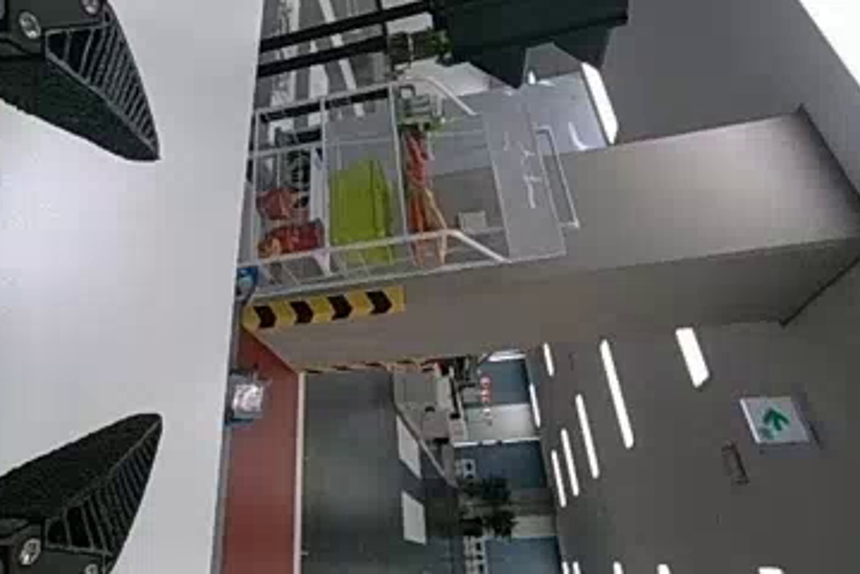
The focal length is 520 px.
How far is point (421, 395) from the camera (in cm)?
736.6
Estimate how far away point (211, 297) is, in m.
0.59
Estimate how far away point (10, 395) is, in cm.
32.4
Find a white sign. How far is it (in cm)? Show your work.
Pixel: (775, 422)
Edge pixels: (776, 398), (776, 443)
Size in pixels = 443 - 398 = 45 px
Actual size ≈ 23.0 cm
Depth = focal length × actual size / size in pixels = 520 × 23.0 / 45 = 265.8 cm
